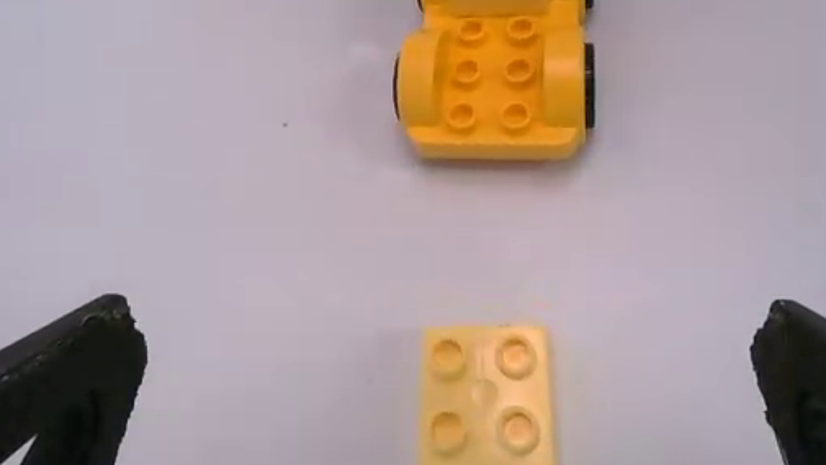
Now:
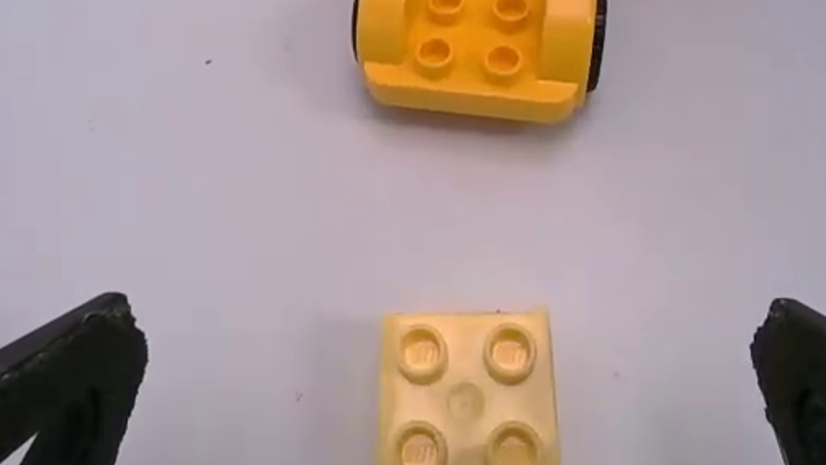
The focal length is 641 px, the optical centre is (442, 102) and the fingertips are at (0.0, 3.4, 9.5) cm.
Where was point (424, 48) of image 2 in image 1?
[453, 112]
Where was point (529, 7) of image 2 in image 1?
[532, 68]
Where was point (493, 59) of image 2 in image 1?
[507, 115]
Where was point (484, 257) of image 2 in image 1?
[503, 279]
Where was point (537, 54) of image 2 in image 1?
[541, 107]
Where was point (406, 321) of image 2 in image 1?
[436, 333]
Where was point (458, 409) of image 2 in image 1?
[476, 398]
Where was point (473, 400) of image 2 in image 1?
[487, 391]
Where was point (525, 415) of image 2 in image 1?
[527, 401]
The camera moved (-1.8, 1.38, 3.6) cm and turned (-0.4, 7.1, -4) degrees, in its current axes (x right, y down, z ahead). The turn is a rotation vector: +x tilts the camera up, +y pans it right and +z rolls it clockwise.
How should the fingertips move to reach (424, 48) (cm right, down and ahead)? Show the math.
In image 1: (453, 112)
Lens distortion: small
With the camera's turn undone = (453, 112) rotated by (0.4, -7.1, 4) degrees = (373, 106)
Shift in y = 106 - 48 = 58 px
Pixels from centre = 106 - 102 = 4 px
Depth = (focal length · move down - pixels from centre · move ahead) / shift = (641 · 1.38 - 4 · 3.6) / 58 = (884.58 - 14.4) / 58 = 870.18 / 58 = 15.0 cm
Right of the camera = (x - centre x) · depth / focal length = (424 - 442) · 15.0 / 641 = -0.4 cm
Down from the camera = (y - centre y) · depth / focal length = (48 - 102) · 15.0 / 641 = -1.3 cm
From the fingertips = (right, down, depth) - fingertips = (-0.4, -1.3, 15.0) - (0.0, 3.4, 9.5) = (-0.4, -4.7, 5.5) cm
Between the fingers? no
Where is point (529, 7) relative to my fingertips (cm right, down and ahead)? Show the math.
In image 1: (532, 68)
Lens distortion: small
With the camera's turn undone = (532, 68) rotated by (0.4, -7.1, 4) degrees = (454, 67)
Shift in x = 454 - 529 = -75 px
Pixels from centre = 454 - 442 = 12 px
Depth = (focal length · move right - pixels from centre · move ahead) / shift = (641 · (-1.8) - 12 · 3.6) / (-75) = (-1153.8 - 43.2) / (-75) = -1197 / (-75) = 16.0 cm
Right of the camera = (x - centre x) · depth / focal length = (529 - 442) · 16.0 / 641 = 2.2 cm
Down from the camera = (y - centre y) · depth / focal length = (7 - 102) · 16.0 / 641 = -2.4 cm
From the fingertips = (right, down, depth) - fingertips = (2.2, -2.4, 16.0) - (0.0, 3.4, 9.5) = (2.2, -5.8, 6.5) cm
Between the fingers? no
